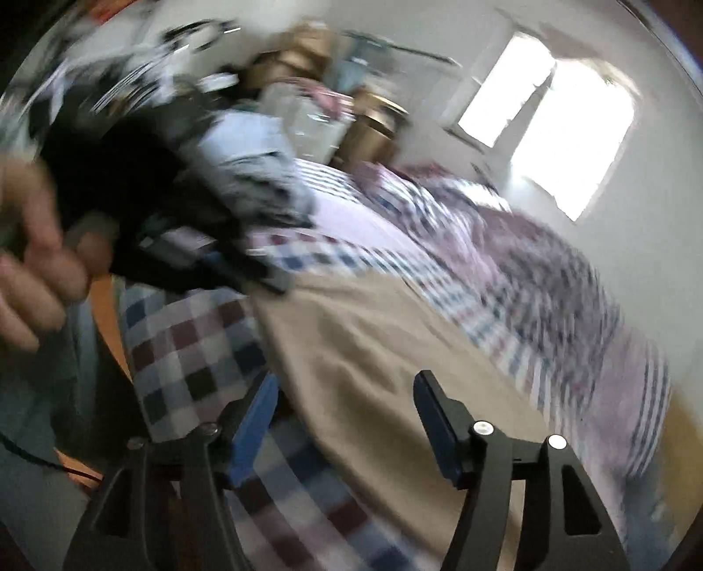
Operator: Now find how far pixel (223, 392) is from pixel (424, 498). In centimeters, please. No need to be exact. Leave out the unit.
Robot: 18
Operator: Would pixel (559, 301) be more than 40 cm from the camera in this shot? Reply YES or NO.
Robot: YES.
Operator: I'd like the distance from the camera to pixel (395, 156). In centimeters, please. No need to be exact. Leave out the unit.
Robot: 152
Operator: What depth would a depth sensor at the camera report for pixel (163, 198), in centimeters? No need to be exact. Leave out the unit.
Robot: 11
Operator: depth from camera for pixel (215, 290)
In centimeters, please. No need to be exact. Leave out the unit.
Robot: 24
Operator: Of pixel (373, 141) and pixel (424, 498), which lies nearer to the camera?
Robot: pixel (424, 498)
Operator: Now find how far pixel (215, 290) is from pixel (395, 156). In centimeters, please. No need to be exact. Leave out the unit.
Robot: 165
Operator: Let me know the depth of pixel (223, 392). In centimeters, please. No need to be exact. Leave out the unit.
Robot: 19
